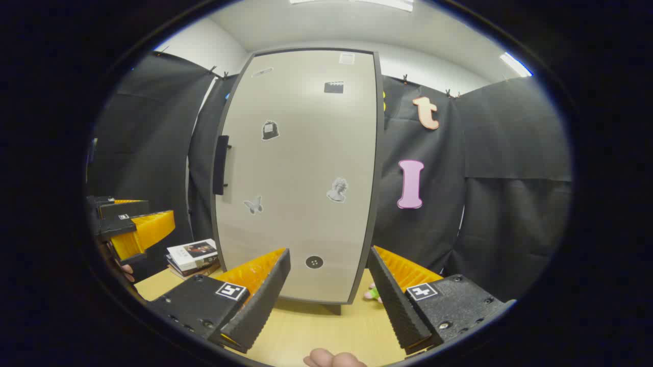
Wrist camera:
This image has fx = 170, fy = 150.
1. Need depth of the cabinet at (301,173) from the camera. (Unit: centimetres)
33.8 cm.
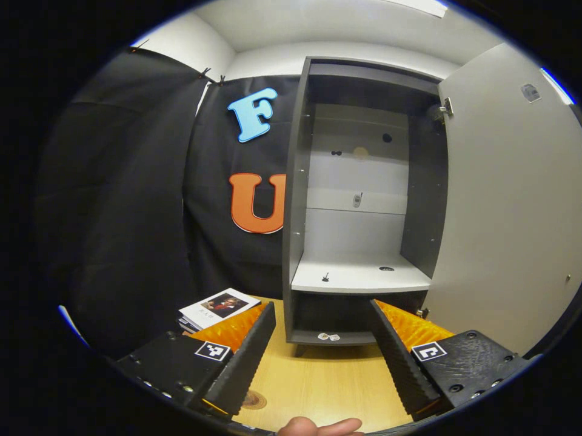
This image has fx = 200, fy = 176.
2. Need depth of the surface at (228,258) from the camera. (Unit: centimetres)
91.2 cm.
